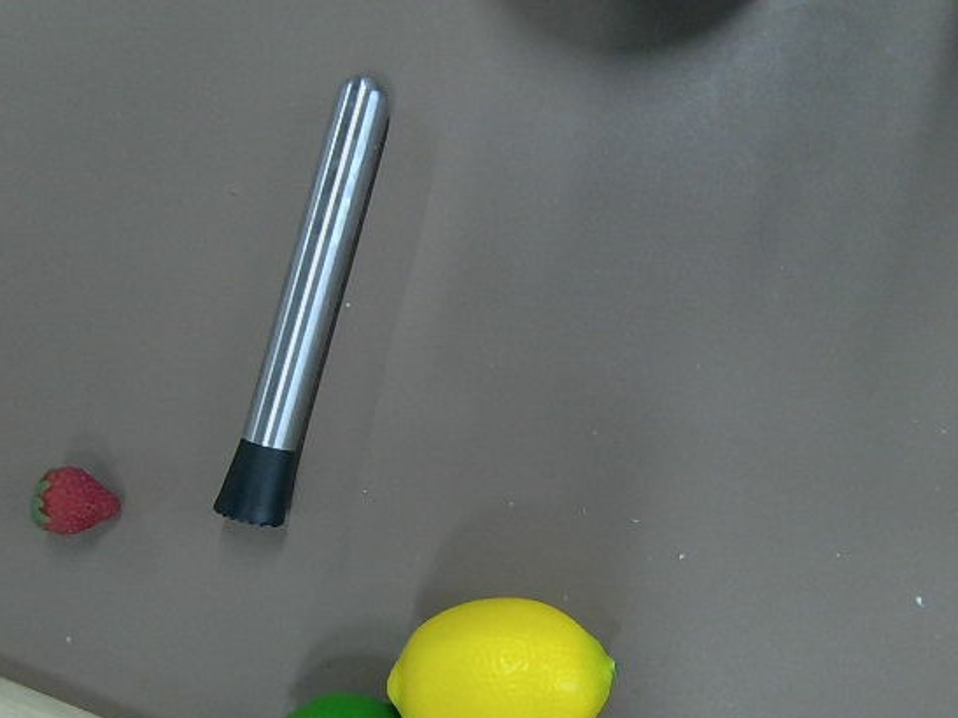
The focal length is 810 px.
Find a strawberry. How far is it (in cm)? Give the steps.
Position in the image: (70, 499)
Edges: (42, 477), (92, 526)
Apparent size = sqrt((92 - 42)^2 + (526 - 477)^2) = 70 px
Actual size ≈ 3.2 cm
Distance from the camera = focal length * actual size / apparent size = 810 * 3.2 / 70 = 37.0 cm
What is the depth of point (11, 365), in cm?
41.2
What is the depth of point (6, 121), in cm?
41.5
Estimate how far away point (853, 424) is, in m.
0.34
